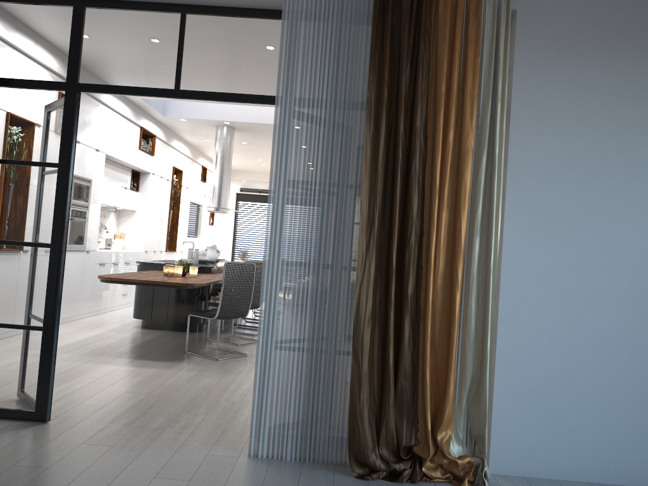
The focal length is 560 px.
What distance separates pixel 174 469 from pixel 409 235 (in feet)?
5.80

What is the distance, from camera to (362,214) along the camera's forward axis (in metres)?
3.09

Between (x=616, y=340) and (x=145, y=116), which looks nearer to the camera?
(x=616, y=340)

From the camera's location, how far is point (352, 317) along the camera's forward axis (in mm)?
3223

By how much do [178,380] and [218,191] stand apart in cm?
577

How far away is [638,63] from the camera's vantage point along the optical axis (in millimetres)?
3277

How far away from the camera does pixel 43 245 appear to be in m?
3.55

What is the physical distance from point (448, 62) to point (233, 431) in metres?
2.63

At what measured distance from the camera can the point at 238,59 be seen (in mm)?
3572

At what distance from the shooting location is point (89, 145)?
7.72 m

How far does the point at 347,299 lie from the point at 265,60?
5.25 feet

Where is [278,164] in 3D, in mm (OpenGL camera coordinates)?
(-267, 373, -3263)

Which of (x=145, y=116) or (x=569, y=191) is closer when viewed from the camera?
(x=569, y=191)

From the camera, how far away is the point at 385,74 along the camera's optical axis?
3162 mm

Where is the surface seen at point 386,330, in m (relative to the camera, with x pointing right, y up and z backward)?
(0.34, -0.56, -3.08)

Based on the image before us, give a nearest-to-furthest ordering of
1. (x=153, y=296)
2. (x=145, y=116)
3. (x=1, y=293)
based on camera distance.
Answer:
1. (x=1, y=293)
2. (x=153, y=296)
3. (x=145, y=116)

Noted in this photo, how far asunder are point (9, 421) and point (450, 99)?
3310mm

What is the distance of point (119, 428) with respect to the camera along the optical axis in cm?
349

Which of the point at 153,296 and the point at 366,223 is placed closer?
the point at 366,223

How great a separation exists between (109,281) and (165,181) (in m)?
5.95

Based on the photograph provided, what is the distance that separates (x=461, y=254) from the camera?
3117 millimetres

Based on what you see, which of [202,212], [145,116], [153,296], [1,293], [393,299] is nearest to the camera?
[393,299]

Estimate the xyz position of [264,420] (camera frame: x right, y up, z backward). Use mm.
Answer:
(-338, -1098, -3206)
